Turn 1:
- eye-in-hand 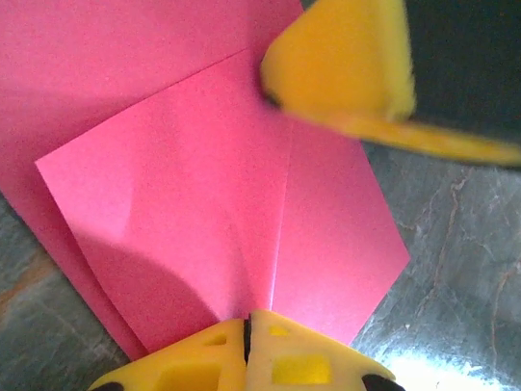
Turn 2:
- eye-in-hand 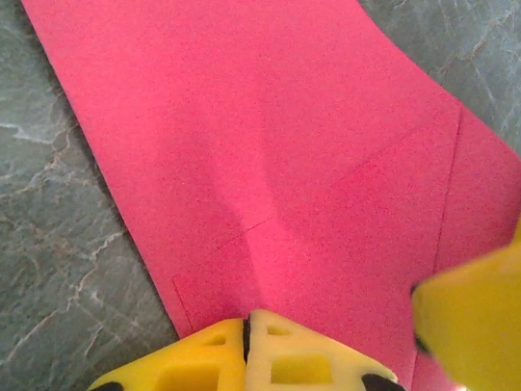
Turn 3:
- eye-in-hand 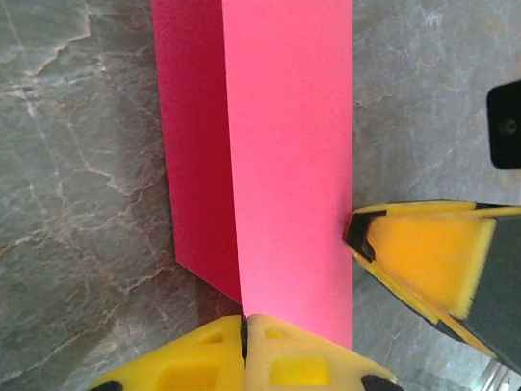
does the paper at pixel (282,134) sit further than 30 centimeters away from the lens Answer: nope
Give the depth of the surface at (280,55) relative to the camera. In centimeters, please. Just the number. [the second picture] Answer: 10.7
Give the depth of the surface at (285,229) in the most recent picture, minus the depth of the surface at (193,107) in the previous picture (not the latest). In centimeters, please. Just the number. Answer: 2.7
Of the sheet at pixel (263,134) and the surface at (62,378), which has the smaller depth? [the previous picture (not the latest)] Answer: surface at (62,378)
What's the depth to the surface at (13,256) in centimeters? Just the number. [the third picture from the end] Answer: 6.6
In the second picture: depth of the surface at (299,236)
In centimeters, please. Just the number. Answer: 10.6
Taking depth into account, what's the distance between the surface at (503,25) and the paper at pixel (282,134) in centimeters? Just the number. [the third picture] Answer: 34.3
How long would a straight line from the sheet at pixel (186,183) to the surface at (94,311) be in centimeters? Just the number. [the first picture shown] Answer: 3.3
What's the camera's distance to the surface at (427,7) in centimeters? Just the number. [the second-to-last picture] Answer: 15.3
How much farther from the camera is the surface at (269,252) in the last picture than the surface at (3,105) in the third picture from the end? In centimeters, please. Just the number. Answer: 4.5
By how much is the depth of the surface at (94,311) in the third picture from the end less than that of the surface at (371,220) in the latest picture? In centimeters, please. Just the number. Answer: 6.6
